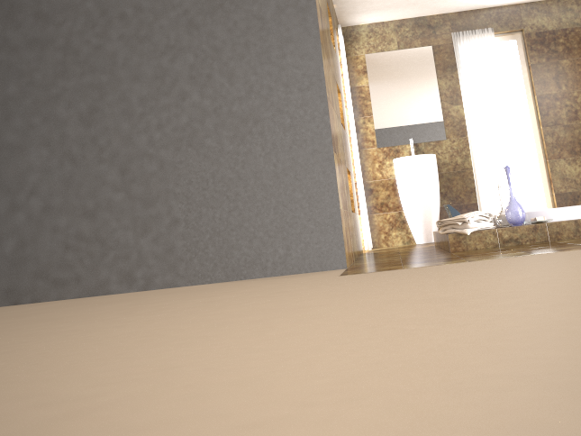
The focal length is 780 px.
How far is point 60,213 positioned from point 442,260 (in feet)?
7.96

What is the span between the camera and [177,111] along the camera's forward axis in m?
5.08

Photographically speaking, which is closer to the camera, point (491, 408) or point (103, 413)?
point (491, 408)

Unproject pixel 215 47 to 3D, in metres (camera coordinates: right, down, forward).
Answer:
(-0.50, -1.11, 5.05)

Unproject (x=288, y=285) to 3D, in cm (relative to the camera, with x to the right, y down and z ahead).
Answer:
(-1, 31, 397)

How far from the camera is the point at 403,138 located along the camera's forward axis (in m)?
8.67

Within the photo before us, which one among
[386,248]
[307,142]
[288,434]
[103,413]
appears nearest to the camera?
[288,434]

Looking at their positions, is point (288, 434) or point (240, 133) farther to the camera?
point (240, 133)

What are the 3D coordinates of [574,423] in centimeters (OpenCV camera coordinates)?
(30, 21, 90)

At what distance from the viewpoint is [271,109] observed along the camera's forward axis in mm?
4999

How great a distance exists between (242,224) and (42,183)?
1347 mm

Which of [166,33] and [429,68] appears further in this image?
[429,68]

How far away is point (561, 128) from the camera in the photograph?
8.46m

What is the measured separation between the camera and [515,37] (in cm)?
862

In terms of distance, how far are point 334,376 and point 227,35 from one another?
3981 millimetres

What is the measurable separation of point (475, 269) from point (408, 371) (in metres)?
2.27

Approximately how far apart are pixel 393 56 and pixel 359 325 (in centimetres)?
707

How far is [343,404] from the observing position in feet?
3.72

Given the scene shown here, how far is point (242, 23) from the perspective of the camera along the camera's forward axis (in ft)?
16.5

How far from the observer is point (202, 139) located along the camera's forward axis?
5.06 metres

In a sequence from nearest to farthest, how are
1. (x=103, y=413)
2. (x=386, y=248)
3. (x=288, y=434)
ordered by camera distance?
(x=288, y=434) → (x=103, y=413) → (x=386, y=248)

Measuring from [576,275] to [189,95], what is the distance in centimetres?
305

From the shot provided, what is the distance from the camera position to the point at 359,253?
6844 mm
